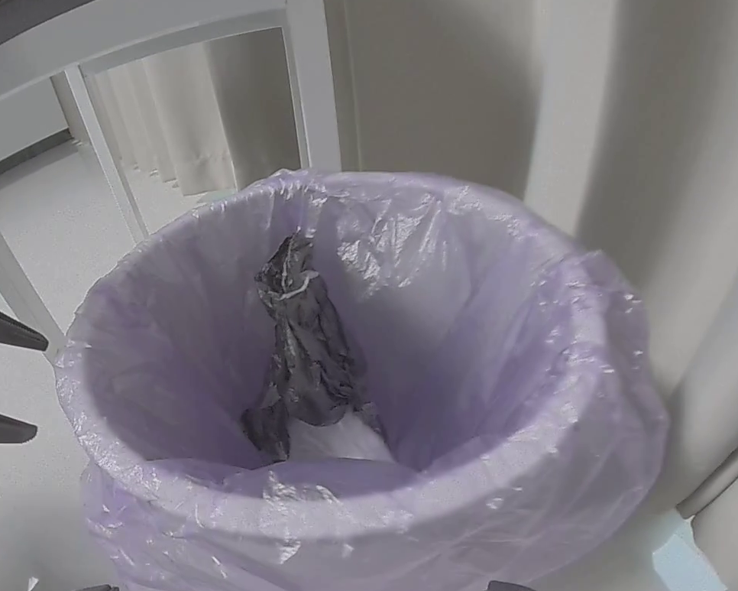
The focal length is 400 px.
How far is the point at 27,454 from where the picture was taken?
Around 13.5 in.
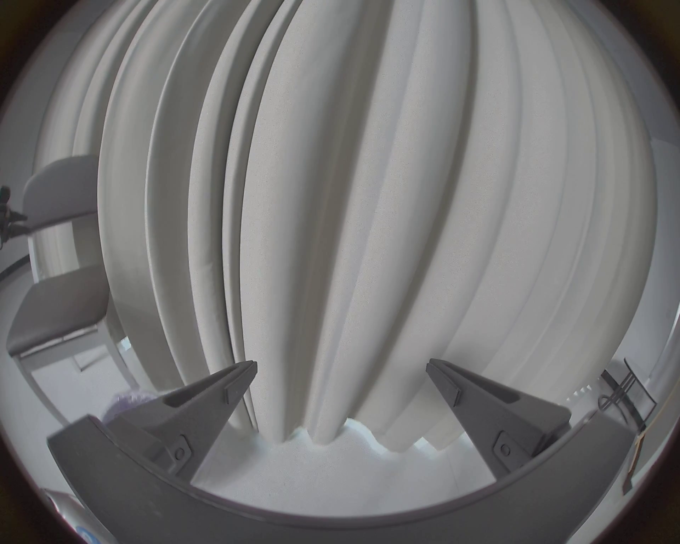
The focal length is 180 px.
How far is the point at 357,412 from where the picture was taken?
Around 20.7 in.
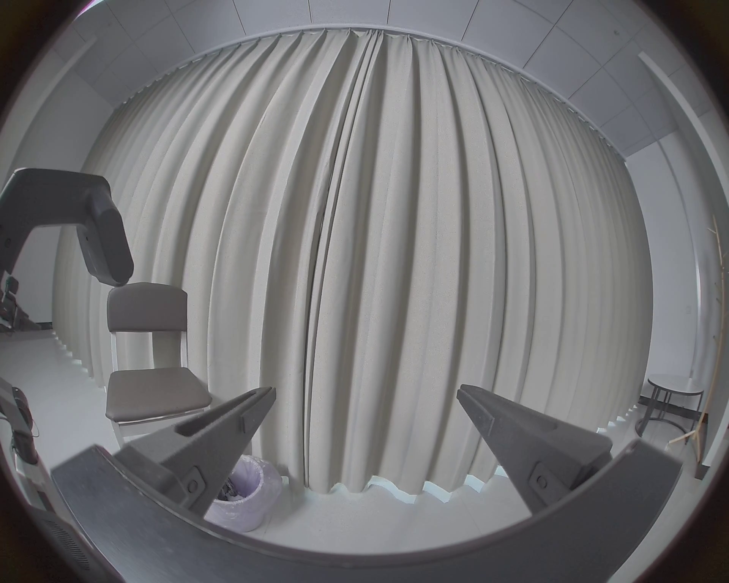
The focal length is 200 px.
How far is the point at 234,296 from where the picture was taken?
Around 25.9 in.
